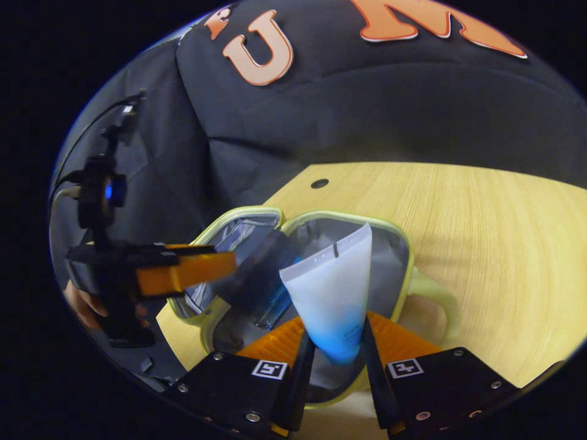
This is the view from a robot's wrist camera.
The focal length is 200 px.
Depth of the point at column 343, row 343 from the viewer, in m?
0.095 metres
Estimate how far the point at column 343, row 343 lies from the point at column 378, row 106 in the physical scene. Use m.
0.450 metres
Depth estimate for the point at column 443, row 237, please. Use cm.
22.2 centimetres
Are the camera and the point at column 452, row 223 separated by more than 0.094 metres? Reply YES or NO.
YES
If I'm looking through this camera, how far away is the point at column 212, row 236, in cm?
38.3 centimetres
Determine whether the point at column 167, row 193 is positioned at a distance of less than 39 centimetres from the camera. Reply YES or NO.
NO
